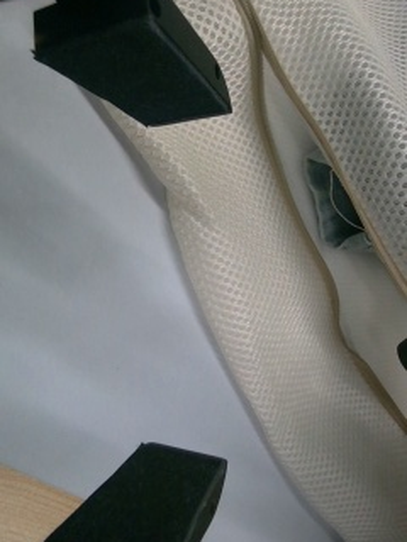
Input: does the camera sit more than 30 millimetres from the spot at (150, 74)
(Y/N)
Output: Y
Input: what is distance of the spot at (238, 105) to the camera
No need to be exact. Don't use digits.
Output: one hundred seventy-one millimetres
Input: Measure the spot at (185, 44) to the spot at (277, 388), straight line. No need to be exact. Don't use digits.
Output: one hundred sixty-seven millimetres
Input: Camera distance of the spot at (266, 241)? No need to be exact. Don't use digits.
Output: one hundred eighty-six millimetres
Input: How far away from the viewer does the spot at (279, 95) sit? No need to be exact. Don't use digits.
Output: one hundred eighty-one millimetres
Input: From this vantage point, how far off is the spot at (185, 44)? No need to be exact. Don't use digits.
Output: seventy millimetres
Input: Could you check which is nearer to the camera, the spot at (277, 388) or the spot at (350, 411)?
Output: the spot at (277, 388)
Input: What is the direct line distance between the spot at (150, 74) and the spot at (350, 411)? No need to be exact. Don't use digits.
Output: two hundred twenty-one millimetres
